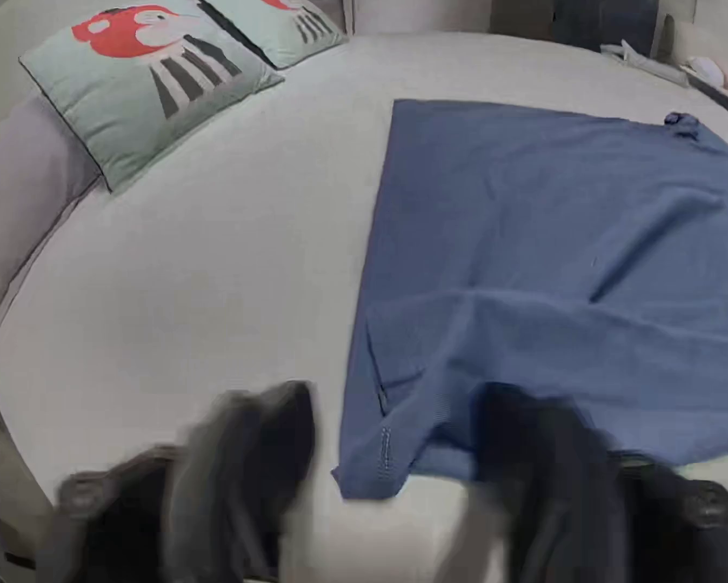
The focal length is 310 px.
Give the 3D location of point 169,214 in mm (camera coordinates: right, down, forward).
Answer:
(-198, -71, 266)

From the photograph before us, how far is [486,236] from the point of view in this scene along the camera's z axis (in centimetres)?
18.5

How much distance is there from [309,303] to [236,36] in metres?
0.86

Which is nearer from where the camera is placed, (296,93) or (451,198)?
(451,198)

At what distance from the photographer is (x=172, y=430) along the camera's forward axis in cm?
14.0

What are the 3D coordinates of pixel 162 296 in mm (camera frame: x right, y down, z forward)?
(-151, 8, 201)

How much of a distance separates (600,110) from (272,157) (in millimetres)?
463

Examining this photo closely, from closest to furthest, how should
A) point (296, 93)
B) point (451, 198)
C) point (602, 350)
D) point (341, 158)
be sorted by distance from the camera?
1. point (602, 350)
2. point (451, 198)
3. point (341, 158)
4. point (296, 93)

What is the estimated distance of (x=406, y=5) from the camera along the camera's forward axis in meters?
1.71

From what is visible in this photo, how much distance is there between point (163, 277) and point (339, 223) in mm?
147

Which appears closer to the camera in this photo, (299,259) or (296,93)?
(299,259)

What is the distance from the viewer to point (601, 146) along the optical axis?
0.24 metres

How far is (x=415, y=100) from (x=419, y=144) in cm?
13.6

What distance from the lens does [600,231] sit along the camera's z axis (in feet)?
0.60

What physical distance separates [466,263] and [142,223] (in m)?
0.31

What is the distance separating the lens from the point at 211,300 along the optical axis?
0.19m

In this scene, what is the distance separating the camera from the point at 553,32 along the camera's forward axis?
107.3 cm

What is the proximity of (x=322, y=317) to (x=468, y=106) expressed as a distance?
321mm

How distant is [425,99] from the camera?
345 millimetres

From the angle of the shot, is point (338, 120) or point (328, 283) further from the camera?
point (338, 120)

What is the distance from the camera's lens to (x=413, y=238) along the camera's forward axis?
194 millimetres

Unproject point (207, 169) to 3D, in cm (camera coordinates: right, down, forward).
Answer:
(-18.5, -13.5, 31.0)

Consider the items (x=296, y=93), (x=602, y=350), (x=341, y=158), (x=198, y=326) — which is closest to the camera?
(x=602, y=350)
